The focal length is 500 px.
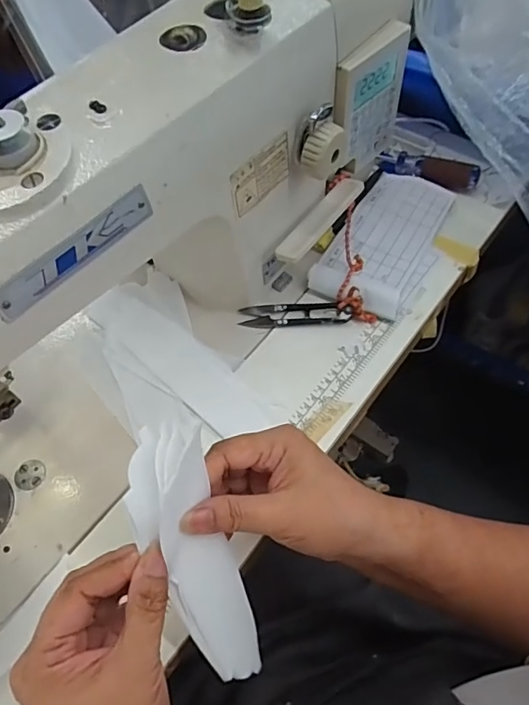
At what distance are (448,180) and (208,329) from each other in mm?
296

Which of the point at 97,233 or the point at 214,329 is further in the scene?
the point at 214,329

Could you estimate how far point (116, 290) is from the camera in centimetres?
47.9

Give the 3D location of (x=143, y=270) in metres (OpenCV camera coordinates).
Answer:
(-0.120, -0.082, 0.502)

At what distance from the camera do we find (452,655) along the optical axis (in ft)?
1.168

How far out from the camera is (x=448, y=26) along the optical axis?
1.653 ft

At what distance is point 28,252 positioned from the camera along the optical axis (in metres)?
0.258

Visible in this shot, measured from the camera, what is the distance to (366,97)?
0.408 meters

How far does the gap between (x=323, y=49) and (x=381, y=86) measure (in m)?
0.082

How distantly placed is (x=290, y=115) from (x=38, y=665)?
36.5cm

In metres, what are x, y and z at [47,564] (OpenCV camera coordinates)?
(-0.161, 0.157, 0.373)

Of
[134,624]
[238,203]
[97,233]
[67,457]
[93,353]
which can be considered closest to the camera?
[134,624]

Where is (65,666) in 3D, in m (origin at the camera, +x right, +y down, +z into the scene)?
(-0.096, 0.152, 0.244)

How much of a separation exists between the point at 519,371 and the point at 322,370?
60.2 cm

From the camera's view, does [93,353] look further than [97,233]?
Yes

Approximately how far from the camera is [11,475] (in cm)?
40.5

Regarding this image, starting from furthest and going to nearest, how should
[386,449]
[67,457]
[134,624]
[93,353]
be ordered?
1. [386,449]
2. [93,353]
3. [67,457]
4. [134,624]

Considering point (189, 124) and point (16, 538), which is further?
point (16, 538)

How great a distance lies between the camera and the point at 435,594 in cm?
31.8

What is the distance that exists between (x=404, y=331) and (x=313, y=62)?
22.7 centimetres

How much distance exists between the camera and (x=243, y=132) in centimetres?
33.3

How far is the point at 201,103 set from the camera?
0.293 meters

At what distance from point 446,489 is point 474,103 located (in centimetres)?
98.5
